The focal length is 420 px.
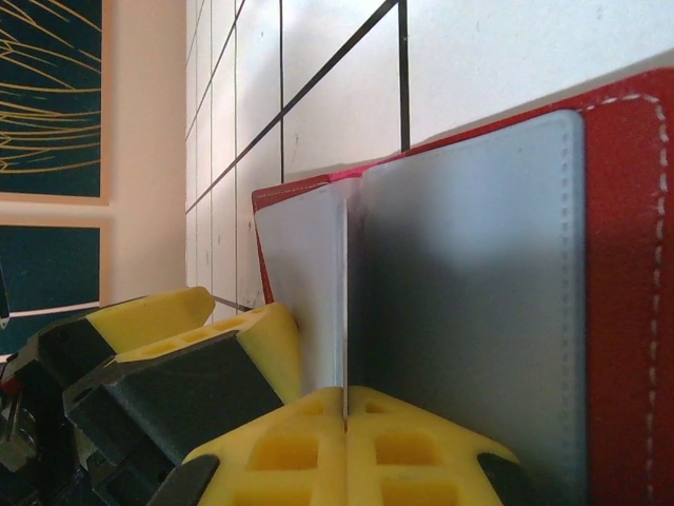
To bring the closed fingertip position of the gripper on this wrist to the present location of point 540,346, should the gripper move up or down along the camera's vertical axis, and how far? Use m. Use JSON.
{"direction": "up", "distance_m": 0.020}

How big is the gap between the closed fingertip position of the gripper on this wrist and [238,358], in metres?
0.05

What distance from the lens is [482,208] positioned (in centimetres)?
7.8

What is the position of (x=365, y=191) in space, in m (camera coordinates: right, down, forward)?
(0.008, -0.018, 0.114)

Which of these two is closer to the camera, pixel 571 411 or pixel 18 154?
pixel 571 411

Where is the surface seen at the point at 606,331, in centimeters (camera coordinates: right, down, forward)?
(3.9, 1.1, 6.0)

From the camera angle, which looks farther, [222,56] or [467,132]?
[222,56]

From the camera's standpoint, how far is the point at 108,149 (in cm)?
58.6

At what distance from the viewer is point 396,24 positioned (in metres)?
0.11

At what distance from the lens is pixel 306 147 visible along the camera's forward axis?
17.0 cm

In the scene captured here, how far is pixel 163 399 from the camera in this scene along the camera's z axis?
0.11 meters

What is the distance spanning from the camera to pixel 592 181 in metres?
0.06

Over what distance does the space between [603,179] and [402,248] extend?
0.05 meters

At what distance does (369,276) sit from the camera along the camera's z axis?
11.6 centimetres

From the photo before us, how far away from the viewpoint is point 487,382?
3.07 inches

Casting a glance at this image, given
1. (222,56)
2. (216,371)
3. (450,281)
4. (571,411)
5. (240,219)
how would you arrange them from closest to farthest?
1. (571,411)
2. (450,281)
3. (216,371)
4. (240,219)
5. (222,56)

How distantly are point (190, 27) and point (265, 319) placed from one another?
52.2cm

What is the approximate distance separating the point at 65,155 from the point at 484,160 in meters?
0.64

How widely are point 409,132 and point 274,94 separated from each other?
4.92 inches

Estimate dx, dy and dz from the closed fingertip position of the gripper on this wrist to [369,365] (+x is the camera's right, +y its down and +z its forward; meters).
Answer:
(0.007, -0.004, 0.024)

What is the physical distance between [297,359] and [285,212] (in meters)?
0.05

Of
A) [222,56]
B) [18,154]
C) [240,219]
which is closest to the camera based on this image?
[240,219]

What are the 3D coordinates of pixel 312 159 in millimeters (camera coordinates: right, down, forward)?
(-10, -39, 166)

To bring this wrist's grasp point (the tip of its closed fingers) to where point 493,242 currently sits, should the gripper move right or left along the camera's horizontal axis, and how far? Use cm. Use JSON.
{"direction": "right", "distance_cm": 2.7}

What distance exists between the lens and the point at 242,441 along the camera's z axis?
0.07m

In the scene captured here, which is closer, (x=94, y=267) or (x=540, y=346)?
(x=540, y=346)

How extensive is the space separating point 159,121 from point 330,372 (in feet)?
1.95
